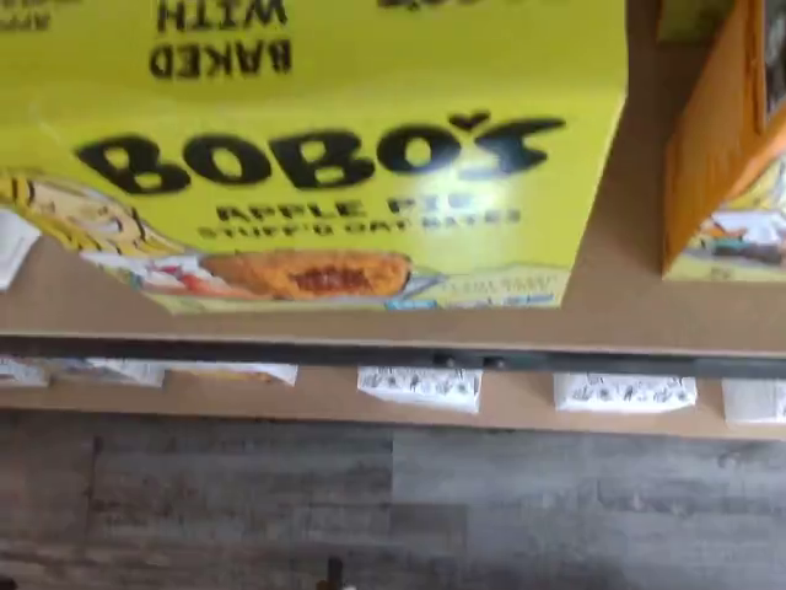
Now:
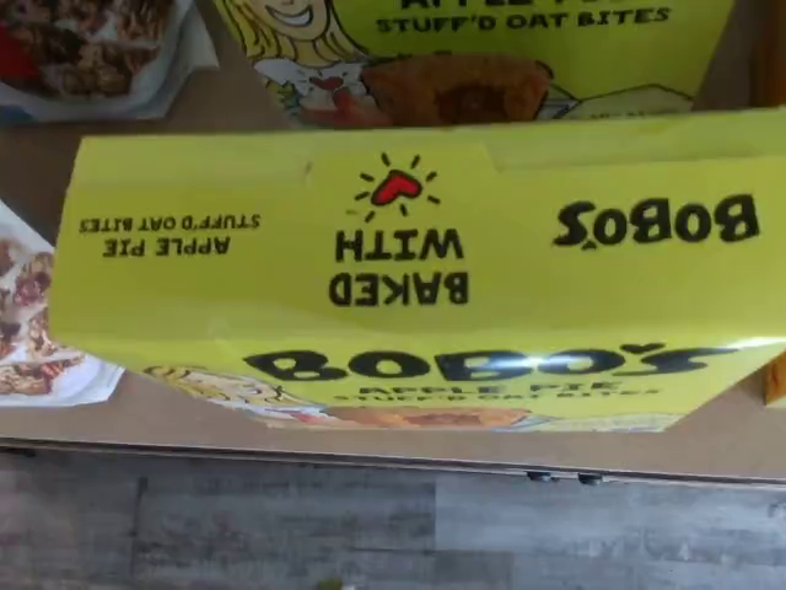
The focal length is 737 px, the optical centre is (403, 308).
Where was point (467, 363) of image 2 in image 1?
[304, 153]
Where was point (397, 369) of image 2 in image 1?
[237, 167]
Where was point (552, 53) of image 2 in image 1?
out of view
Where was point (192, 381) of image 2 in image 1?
[46, 209]
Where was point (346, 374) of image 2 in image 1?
[189, 177]
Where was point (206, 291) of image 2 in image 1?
[26, 70]
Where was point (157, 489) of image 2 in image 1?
[113, 449]
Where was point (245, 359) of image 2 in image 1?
[75, 152]
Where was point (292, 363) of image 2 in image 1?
[126, 157]
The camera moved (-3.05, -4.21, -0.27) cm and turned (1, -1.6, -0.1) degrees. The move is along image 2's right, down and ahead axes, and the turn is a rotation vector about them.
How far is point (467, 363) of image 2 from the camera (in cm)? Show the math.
In image 1: (304, 153)
Lens distortion: small
Without the rotation = (304, 153) rotated by (-1, 1.6, 0.1) degrees = (325, 167)
Disparity in y = 167 - 363 = -196 px
Pixels from centre = 167 - 308 = -141 px
Depth = (focal length * move down - pixels from centre * move ahead) / disparity = (737 * (-4.21) - (-141) * (-0.27)) / (-196) = (-3102.77 - 38.07) / (-196) = -3140.84 / (-196) = 16.0 cm
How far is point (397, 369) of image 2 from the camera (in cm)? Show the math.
In image 1: (237, 167)
Lens distortion: small
Without the rotation = (237, 167) rotated by (-1, 1.6, 0.1) degrees = (259, 181)
Disparity in y = 181 - 369 = -188 px
Pixels from centre = 181 - 308 = -127 px
Depth = (focal length * move down - pixels from centre * move ahead) / disparity = (737 * (-4.21) - (-127) * (-0.27)) / (-188) = (-3102.77 - 34.29) / (-188) = -3137.06 / (-188) = 16.7 cm
